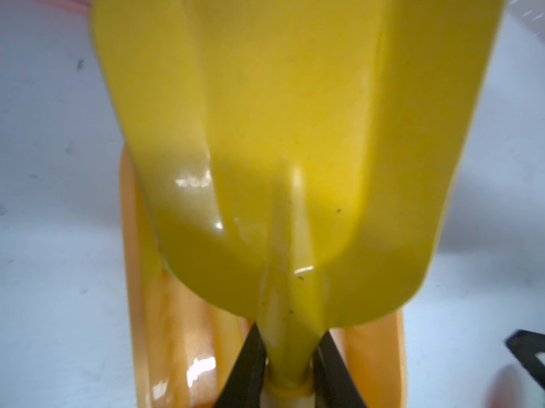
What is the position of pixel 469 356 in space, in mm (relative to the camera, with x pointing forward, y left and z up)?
(288, -262, -190)

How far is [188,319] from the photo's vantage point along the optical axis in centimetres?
16.6

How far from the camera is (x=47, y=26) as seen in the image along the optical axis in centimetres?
14.2

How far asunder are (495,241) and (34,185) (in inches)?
19.66

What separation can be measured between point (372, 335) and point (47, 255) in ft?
0.737

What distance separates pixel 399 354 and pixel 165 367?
159mm

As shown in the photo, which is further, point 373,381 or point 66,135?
point 373,381

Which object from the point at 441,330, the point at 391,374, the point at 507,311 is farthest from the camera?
the point at 507,311

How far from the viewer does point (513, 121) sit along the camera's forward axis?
0.345 m

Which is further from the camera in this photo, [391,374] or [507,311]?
[507,311]

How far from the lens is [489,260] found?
30.8 cm

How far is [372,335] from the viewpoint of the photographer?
18.0cm

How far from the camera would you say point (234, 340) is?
171 mm

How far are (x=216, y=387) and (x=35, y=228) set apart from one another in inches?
5.84

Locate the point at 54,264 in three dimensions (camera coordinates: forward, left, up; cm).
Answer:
(14.3, 12.5, -3.2)

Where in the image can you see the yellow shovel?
(285, 141)

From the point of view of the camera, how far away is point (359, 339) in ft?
0.631

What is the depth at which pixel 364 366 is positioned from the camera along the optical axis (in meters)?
0.186
